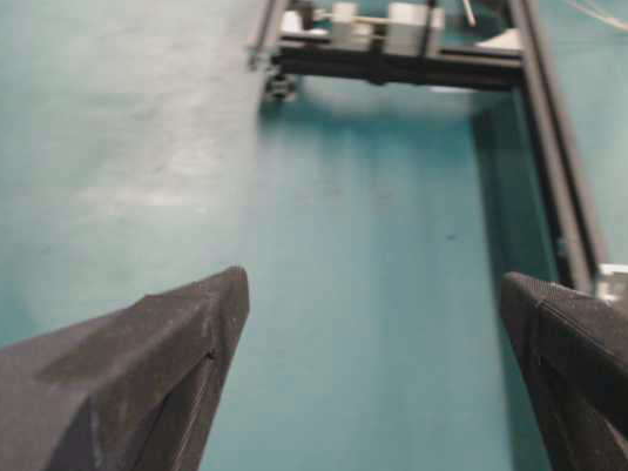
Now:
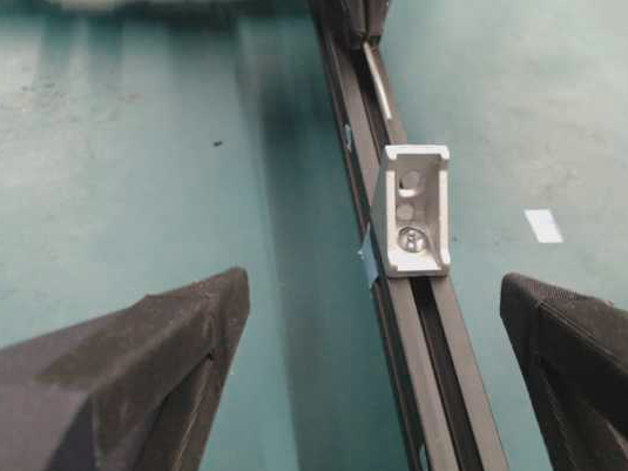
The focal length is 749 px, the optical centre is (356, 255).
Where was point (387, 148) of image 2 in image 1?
[603, 266]
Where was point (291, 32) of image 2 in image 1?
[506, 148]
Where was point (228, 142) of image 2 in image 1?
[462, 237]
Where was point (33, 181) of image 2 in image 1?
[322, 255]
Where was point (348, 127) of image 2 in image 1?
[562, 239]
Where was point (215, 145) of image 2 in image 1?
[449, 238]
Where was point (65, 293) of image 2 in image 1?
[350, 340]
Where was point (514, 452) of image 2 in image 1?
out of view
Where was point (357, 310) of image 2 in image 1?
hidden
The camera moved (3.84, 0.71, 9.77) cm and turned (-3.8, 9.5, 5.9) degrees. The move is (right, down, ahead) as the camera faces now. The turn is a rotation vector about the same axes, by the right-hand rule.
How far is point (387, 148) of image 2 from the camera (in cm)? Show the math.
In image 1: (603, 266)
Lens distortion: small
Corrected for the turn = (603, 266) rotated by (3.8, -9.5, -5.9) degrees = (469, 199)
Disparity in x = 469 - 387 = 82 px
Pixels from centre = 469 - 356 = 113 px
Depth = (focal length × move right - pixels from centre × move ahead) / disparity = (749 × 3.84 - 113 × 9.77) / 82 = (2876.16 - 1104.01) / 82 = 1772.15 / 82 = 21.6 cm
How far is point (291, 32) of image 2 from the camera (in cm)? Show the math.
In image 1: (506, 148)
Lens distortion: small
Corrected for the turn = (506, 148) rotated by (3.8, -9.5, -5.9) degrees = (367, 91)
Disparity in x = 367 - 291 = 76 px
Pixels from centre = 367 - 356 = 11 px
Depth = (focal length × move right - pixels from centre × move ahead) / disparity = (749 × 3.84 - 11 × 9.77) / 76 = (2876.16 - 107.47) / 76 = 2768.69 / 76 = 36.4 cm
